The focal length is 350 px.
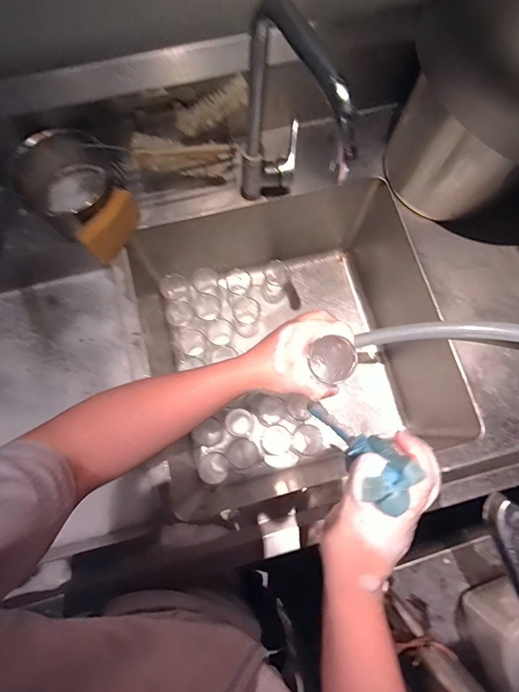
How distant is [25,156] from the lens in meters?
0.575

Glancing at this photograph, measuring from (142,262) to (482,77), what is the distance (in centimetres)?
67.5

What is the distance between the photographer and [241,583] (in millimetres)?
551

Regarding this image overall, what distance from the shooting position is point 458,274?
63.6 centimetres

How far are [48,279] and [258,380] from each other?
1.973 feet

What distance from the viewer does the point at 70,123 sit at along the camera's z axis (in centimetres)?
56.5

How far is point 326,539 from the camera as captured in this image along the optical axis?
11.77 inches

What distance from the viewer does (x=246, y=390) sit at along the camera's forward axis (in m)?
0.418

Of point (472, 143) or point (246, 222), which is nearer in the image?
point (472, 143)

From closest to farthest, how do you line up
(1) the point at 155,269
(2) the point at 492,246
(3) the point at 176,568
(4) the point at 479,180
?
(3) the point at 176,568
(4) the point at 479,180
(2) the point at 492,246
(1) the point at 155,269

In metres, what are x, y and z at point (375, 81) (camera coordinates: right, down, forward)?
(0.219, -0.499, 0.653)

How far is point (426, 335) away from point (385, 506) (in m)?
0.398

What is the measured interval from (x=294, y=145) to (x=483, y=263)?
1.319 ft

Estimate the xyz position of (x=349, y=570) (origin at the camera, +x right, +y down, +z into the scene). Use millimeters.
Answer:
(73, 184, 284)

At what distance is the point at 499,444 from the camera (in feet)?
1.818

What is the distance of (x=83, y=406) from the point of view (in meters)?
0.366

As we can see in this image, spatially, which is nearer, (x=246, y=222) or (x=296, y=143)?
(x=296, y=143)

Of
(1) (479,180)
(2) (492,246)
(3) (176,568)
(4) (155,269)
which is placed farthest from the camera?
(4) (155,269)

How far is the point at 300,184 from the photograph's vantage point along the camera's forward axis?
641 mm

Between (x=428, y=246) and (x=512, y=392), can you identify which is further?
(x=428, y=246)

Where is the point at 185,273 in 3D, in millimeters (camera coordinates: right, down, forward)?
(-193, -189, 901)

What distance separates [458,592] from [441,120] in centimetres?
67.6

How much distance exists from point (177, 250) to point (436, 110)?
573mm
